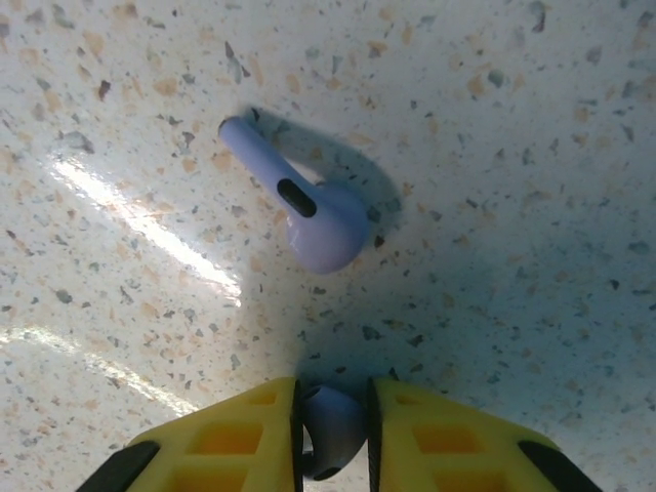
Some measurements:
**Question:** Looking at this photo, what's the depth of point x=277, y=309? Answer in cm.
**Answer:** That's 8.7 centimeters.

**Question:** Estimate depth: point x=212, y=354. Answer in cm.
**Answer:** It's roughly 9.3 centimeters from the lens.

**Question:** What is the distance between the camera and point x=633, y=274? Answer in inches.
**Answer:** It's 3.0 inches away.

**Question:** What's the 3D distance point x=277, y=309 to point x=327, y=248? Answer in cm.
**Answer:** About 2.5 centimeters apart.

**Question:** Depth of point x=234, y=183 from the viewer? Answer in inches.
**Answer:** It's 3.1 inches away.

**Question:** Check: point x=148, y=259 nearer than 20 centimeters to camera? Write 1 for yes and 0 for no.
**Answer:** 1

